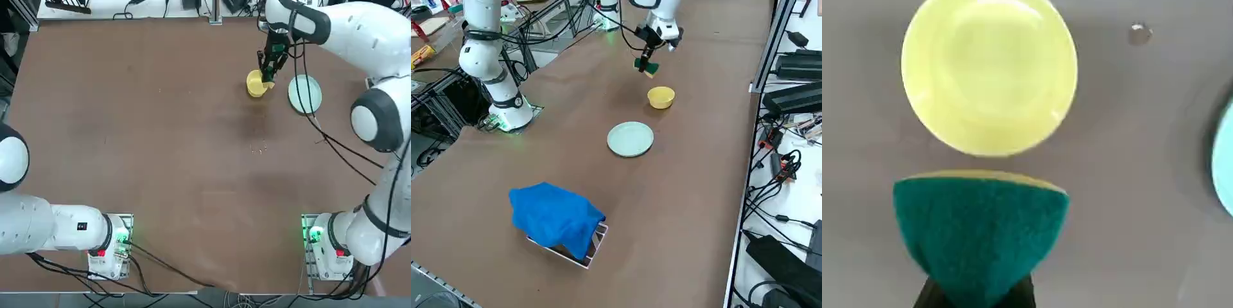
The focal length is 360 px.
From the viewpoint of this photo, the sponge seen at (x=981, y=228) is 5 inches away.
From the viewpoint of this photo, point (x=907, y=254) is 14 inches away.
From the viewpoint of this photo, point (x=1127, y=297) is 15 inches away.
